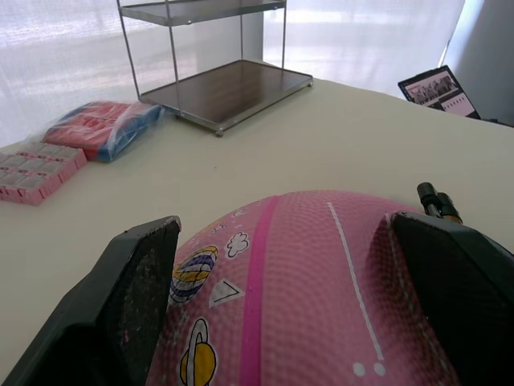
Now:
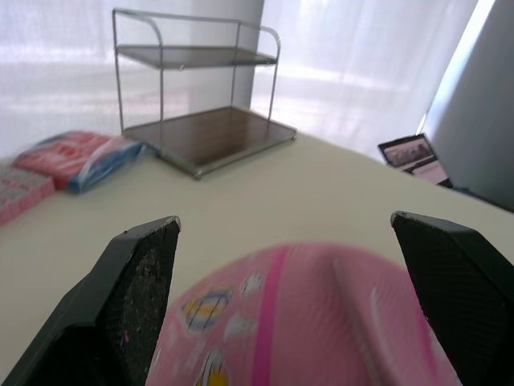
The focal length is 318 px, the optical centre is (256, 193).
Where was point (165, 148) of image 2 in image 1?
[184, 108]
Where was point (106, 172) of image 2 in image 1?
[131, 138]
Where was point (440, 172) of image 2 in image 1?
[467, 104]
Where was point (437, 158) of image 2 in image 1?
[462, 90]
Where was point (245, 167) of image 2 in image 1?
[264, 119]
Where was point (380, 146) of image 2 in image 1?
[400, 84]
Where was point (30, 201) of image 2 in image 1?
[67, 172]
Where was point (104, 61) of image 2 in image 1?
[110, 27]
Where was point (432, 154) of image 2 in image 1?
[456, 87]
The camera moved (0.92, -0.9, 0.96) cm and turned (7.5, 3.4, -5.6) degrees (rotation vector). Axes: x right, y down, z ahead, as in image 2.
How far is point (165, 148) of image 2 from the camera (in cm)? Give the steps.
In image 1: (184, 108)
Lens distortion: small
With the camera's turn undone = (184, 108) rotated by (-7.5, -3.4, 5.6) degrees = (173, 143)
Shift in x = 173 - 165 = 8 px, too small to triangulate
Depth: about 51.2 cm
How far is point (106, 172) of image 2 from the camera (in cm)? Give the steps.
In image 1: (131, 138)
Lens distortion: small
With the camera's turn undone = (131, 138) rotated by (-7.5, -3.4, 5.6) degrees = (115, 166)
Shift in x = 115 - 106 = 9 px, too small to triangulate
Depth: about 44.7 cm
